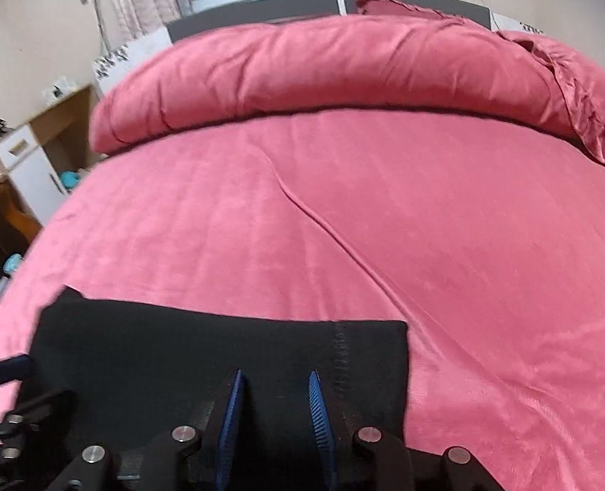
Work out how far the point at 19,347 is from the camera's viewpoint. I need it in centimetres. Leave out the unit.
22.6
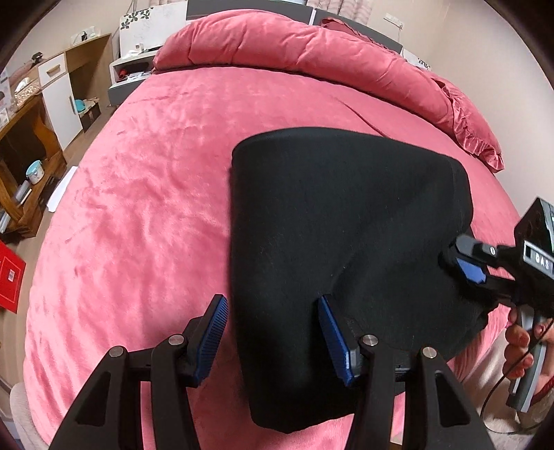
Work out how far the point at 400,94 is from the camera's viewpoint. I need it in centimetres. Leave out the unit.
51.0
